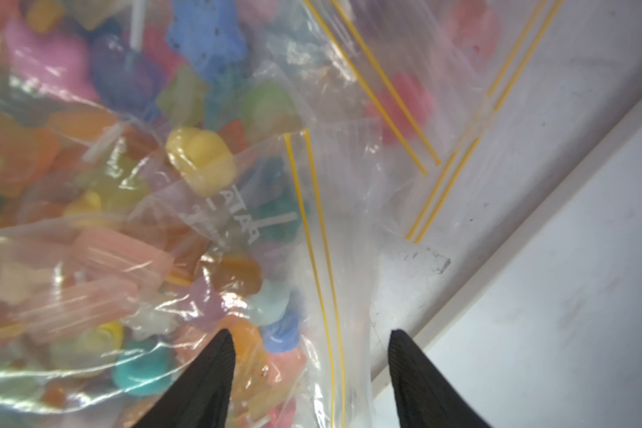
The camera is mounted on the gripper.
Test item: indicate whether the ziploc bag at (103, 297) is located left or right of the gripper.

Left.

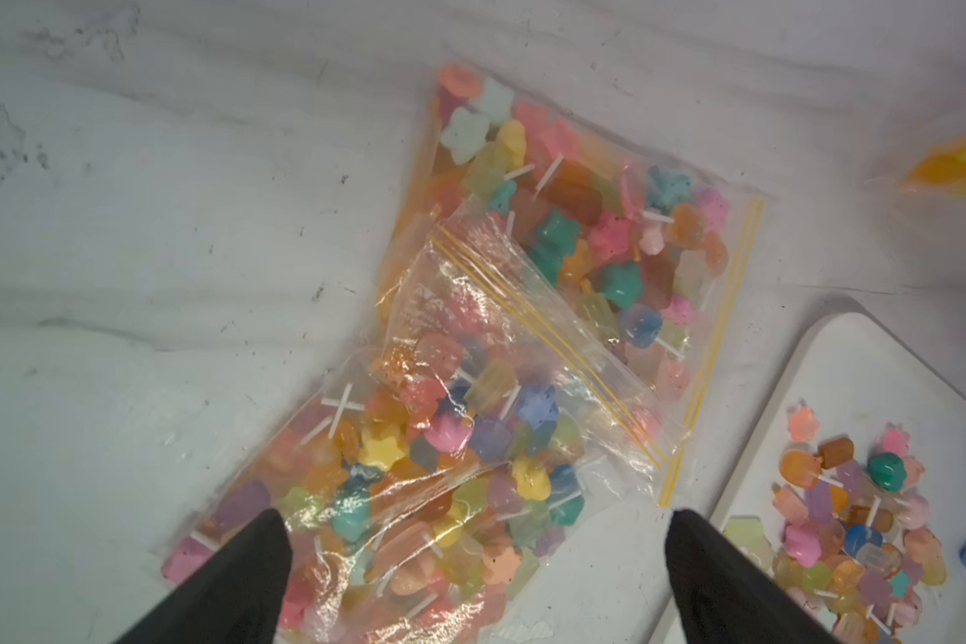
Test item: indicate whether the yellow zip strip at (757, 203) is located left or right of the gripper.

Right.

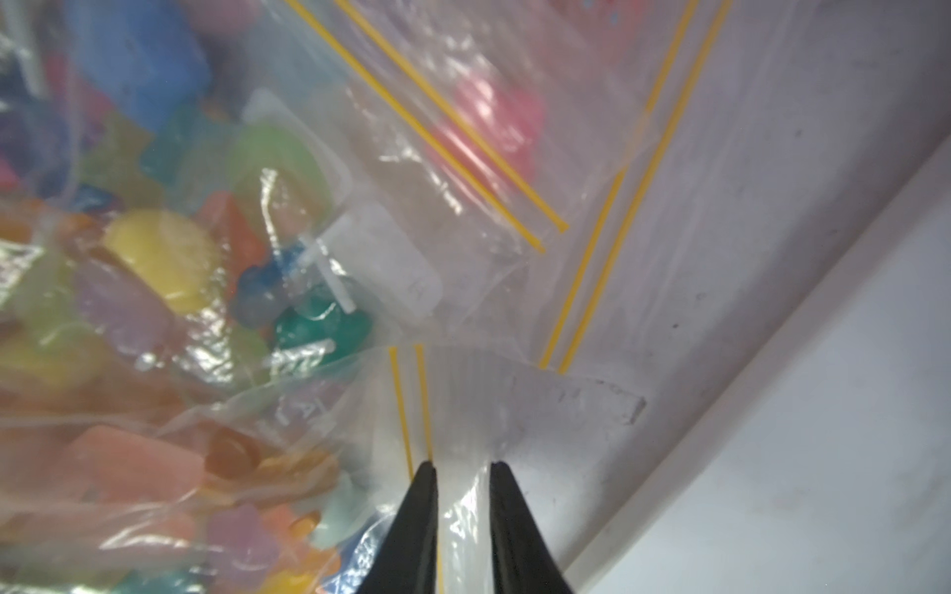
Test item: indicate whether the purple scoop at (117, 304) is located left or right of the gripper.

Left.

